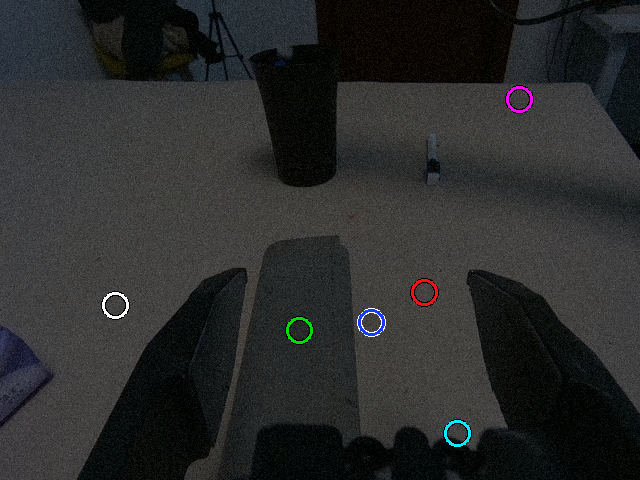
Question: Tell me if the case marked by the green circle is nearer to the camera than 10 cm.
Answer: no

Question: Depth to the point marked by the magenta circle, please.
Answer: 53.5 cm

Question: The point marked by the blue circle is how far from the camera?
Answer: 23.9 cm

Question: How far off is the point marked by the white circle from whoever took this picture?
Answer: 27.0 cm

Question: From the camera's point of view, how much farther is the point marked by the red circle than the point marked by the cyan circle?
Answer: 7.5 cm

